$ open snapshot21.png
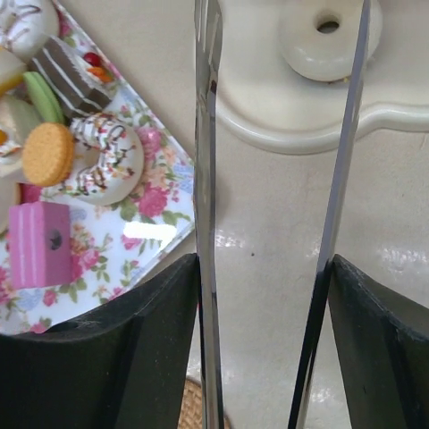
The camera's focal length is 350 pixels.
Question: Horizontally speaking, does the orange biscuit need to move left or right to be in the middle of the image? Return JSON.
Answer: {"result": "right"}

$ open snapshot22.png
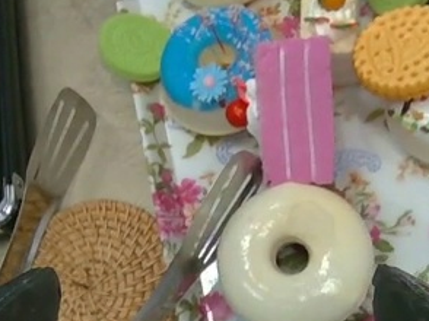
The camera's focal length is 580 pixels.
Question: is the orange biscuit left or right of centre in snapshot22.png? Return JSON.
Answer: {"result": "right"}

